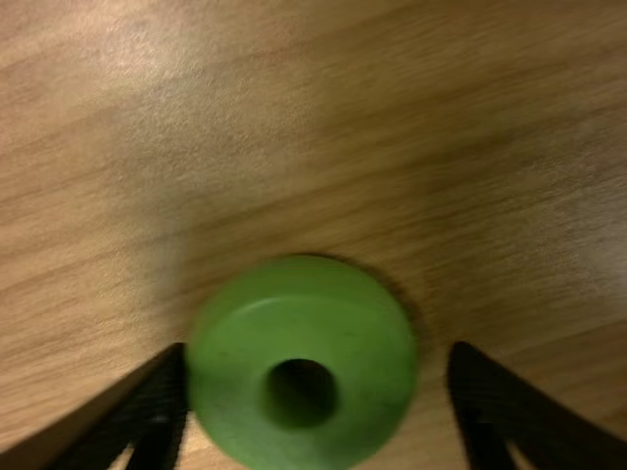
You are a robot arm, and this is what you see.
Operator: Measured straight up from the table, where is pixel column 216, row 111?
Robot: Its height is 0.0 inches.
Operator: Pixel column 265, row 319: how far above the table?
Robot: It's 0.7 inches up.
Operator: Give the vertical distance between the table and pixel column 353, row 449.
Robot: It's 0.7 inches up.
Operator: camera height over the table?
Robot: The camera is at 3.4 inches.
